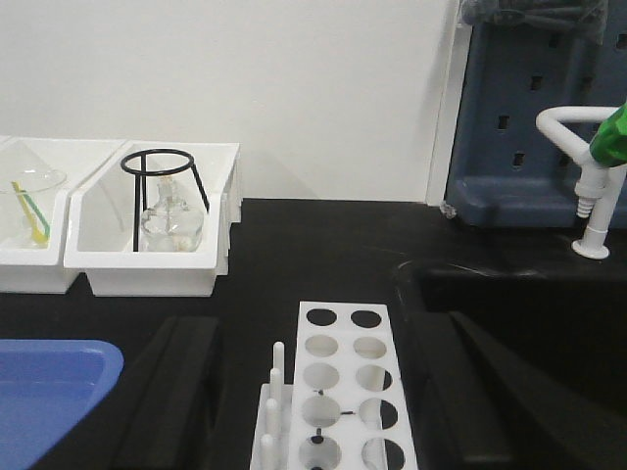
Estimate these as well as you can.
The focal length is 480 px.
Looking at the test tube rack at (x=343, y=383) and the blue-grey perforated panel at (x=486, y=147), the camera sits closer to the test tube rack.
The surface at (x=346, y=172) sits 76.9 cm from the camera.
Comparing how far the surface at (x=292, y=422) and the surface at (x=259, y=174) are from the camera, the farther is the surface at (x=259, y=174).
Of the two, the surface at (x=155, y=363) and the surface at (x=287, y=16), the farther is the surface at (x=287, y=16).
Measured from the camera, the surface at (x=66, y=71) is 70.1 cm away.
The distance from the camera to the surface at (x=360, y=245) is 65.9 cm.
